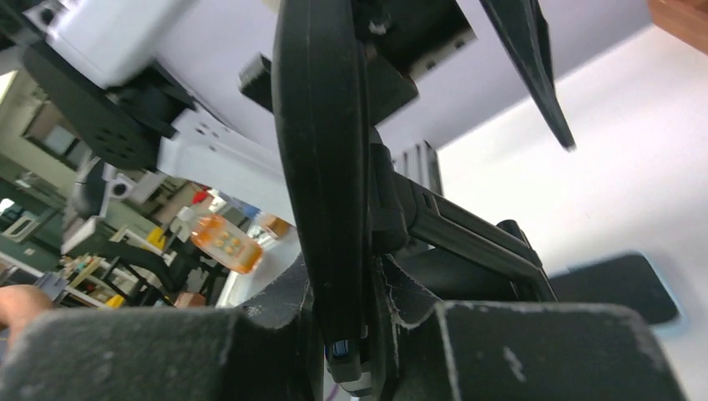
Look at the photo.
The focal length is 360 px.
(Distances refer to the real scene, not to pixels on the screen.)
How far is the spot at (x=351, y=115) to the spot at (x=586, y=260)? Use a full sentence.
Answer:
Between the spot at (x=351, y=115) and the spot at (x=586, y=260), the distance is 36.2 centimetres.
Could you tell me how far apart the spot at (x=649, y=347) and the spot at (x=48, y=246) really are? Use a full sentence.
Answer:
The distance separating the spot at (x=649, y=347) and the spot at (x=48, y=246) is roughly 564.7 centimetres.
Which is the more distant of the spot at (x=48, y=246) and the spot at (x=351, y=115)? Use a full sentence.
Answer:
From the camera's viewpoint, the farther of the spot at (x=48, y=246) and the spot at (x=351, y=115) is the spot at (x=48, y=246).
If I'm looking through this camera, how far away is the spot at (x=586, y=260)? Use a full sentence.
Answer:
From the lens, the spot at (x=586, y=260) is about 34.2 centimetres away.
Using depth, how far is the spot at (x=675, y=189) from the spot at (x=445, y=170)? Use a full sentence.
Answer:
Taking depth into account, the spot at (x=675, y=189) and the spot at (x=445, y=170) are 30.3 centimetres apart.
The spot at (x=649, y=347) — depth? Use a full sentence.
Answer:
Measured from the camera, the spot at (x=649, y=347) is 3.2 centimetres away.
